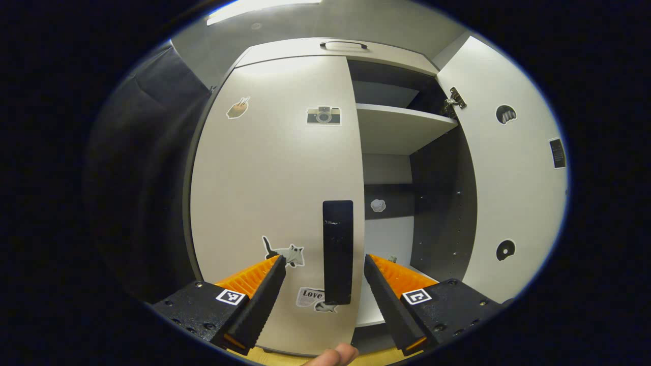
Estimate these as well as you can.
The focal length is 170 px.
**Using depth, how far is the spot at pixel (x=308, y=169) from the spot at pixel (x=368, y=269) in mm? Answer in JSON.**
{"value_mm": 141}

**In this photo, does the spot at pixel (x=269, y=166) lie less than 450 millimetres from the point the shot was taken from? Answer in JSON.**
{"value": true}

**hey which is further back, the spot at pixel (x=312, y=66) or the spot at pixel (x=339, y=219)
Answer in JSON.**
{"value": "spot at pixel (x=312, y=66)"}

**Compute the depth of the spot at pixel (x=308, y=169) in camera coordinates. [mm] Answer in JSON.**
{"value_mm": 191}

